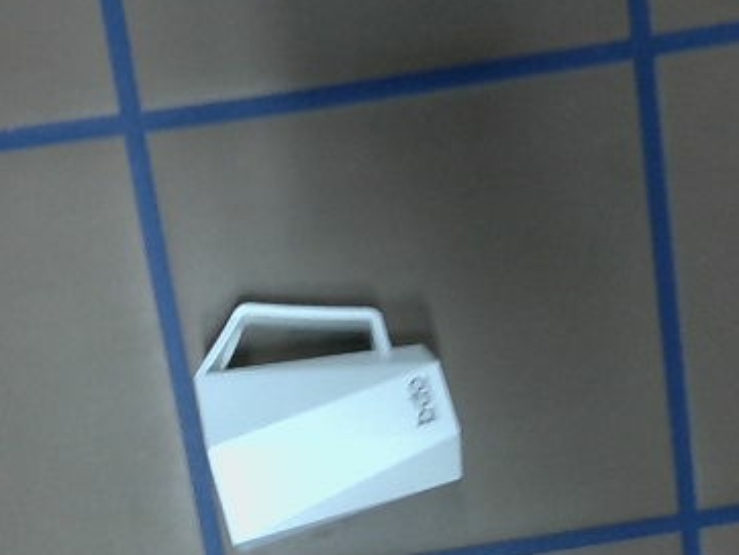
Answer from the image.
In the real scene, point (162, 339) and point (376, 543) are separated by 14.9 centimetres, point to point.
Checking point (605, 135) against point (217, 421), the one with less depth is point (217, 421).
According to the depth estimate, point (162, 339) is 45.2 centimetres from the camera.
